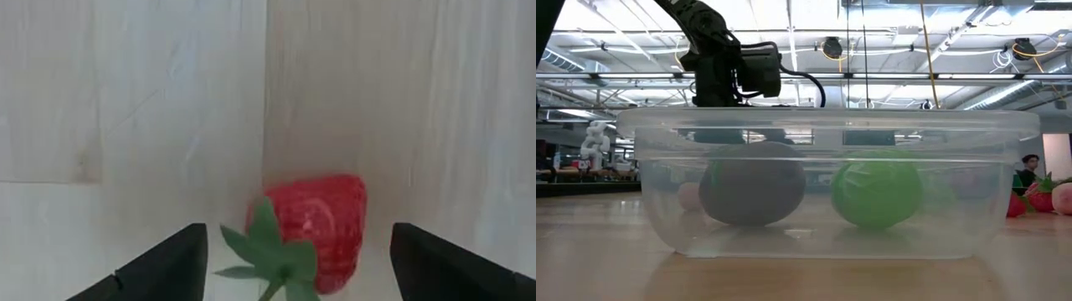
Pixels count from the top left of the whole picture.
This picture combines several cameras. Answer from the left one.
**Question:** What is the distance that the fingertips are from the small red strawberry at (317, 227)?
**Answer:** 1.0cm.

